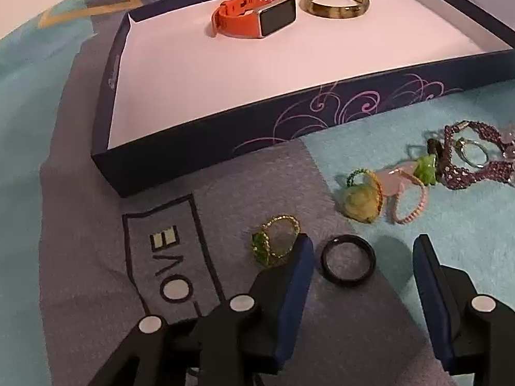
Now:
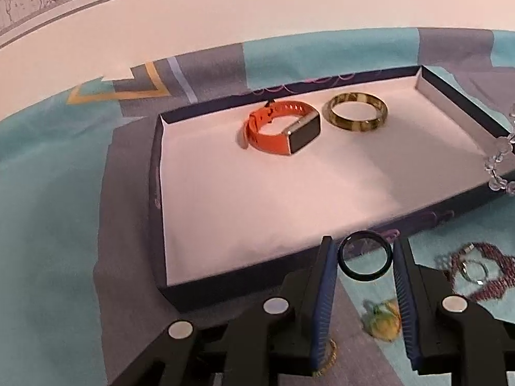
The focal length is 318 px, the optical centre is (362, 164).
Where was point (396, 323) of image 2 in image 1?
[376, 197]
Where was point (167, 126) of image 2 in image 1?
[134, 24]
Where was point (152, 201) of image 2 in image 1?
[106, 82]
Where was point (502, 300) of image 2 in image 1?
[506, 185]
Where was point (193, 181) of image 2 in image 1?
[155, 68]
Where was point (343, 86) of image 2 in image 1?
out of view
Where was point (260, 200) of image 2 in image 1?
[223, 78]
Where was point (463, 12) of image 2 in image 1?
out of view
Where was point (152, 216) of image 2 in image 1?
[102, 92]
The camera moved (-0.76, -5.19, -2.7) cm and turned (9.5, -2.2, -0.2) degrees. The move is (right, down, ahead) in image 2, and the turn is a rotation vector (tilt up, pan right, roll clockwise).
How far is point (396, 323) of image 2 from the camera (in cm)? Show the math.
In image 1: (376, 197)
Lens distortion: too large to triangulate
Depth: about 16.1 cm
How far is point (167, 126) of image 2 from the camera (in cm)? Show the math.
In image 1: (134, 24)
Lens distortion: too large to triangulate
Depth: about 25.9 cm
